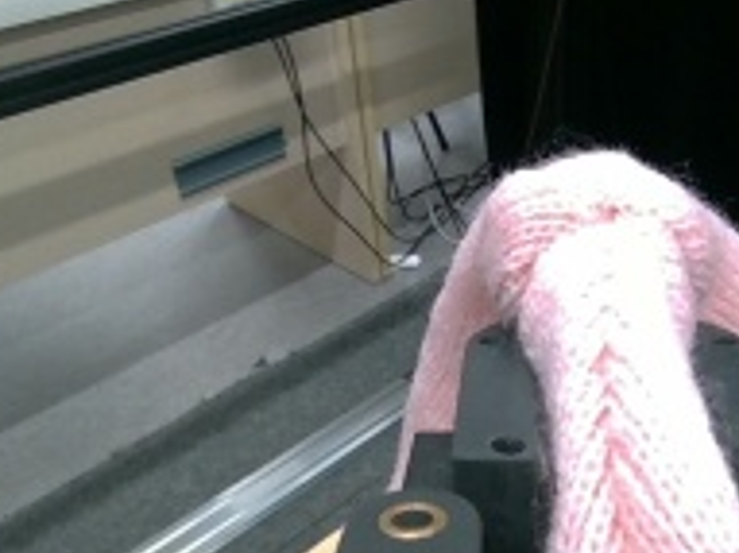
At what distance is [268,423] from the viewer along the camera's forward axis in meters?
1.475

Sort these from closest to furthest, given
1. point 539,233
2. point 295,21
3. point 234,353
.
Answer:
point 539,233 → point 295,21 → point 234,353

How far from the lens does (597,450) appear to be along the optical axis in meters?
0.078

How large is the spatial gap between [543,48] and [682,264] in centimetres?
132.2

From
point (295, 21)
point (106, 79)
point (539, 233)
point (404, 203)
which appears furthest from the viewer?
point (404, 203)

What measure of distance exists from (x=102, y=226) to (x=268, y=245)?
0.603m

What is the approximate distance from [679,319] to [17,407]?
5.398ft

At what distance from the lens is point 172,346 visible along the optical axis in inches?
66.45

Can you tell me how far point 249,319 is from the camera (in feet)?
5.714

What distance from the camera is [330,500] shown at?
133.4 centimetres

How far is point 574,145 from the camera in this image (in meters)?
1.433

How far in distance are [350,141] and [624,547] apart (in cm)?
160.7

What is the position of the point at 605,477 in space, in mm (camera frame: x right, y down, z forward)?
(22, 19, 76)

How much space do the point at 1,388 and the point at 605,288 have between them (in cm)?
170.5

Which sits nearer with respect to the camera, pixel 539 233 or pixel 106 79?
pixel 539 233

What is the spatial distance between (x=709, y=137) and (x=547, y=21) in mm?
344

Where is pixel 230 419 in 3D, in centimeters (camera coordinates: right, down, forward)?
(-23.2, 24.9, 149.3)

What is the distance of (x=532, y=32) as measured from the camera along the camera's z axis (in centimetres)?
137.1

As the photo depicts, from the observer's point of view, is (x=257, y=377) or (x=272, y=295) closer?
(x=257, y=377)

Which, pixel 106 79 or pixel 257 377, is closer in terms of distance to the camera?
pixel 106 79

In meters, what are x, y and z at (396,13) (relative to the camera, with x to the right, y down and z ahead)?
(0.058, -0.484, 1.603)

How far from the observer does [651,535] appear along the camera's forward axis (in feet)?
0.233

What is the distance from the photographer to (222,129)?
4.818 ft
